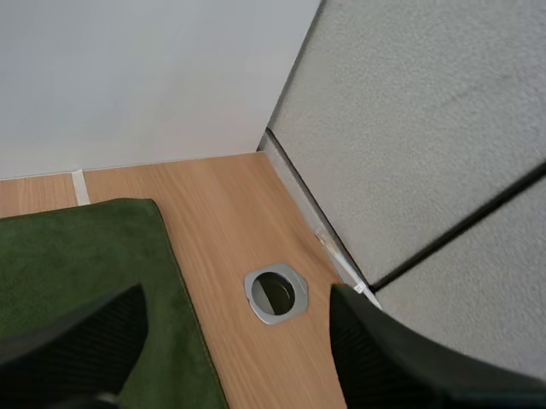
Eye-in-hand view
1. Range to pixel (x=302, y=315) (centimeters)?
It's about 39.7 cm away.
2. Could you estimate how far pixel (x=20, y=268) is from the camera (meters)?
It's 0.310 m away.
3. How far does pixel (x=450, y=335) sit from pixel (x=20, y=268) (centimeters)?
That's roughly 44.8 cm.
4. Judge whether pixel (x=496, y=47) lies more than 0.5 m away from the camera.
no
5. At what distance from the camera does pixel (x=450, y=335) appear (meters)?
Pixel (x=450, y=335) sits about 0.365 m away.
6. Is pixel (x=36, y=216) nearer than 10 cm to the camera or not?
no
